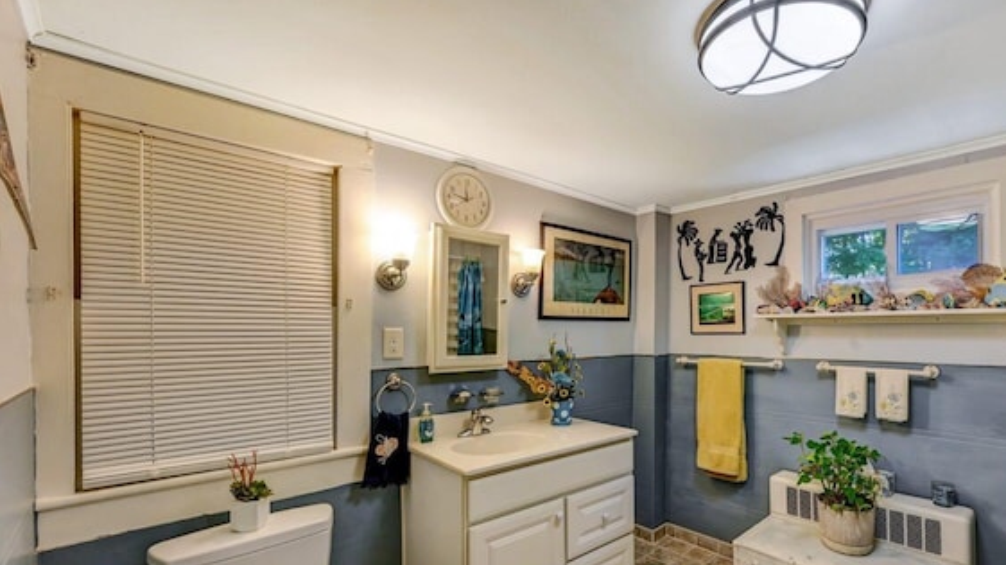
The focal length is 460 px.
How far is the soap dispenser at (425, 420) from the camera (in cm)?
203.5
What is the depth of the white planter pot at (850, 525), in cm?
197.7
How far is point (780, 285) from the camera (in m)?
2.54
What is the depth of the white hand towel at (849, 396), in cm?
227.9
